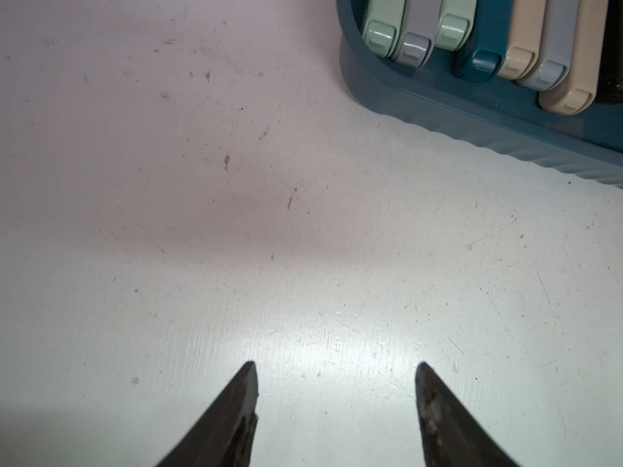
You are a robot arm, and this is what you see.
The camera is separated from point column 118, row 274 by 20.4 centimetres.
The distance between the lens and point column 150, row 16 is 20.6 centimetres.
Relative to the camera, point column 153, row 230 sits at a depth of 20.6 centimetres.
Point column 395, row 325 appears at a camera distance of 22.0 centimetres.
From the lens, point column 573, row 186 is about 23.4 centimetres away.
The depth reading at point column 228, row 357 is 21.0 centimetres.
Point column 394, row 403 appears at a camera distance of 22.0 centimetres.
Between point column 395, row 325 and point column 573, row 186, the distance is 21.8 centimetres.
